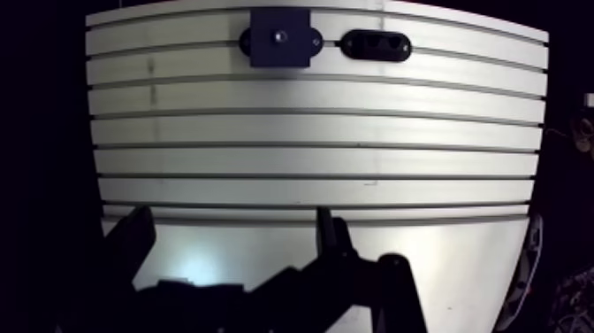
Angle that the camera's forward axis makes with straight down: 15°
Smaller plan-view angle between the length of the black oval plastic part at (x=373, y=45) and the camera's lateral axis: 2°
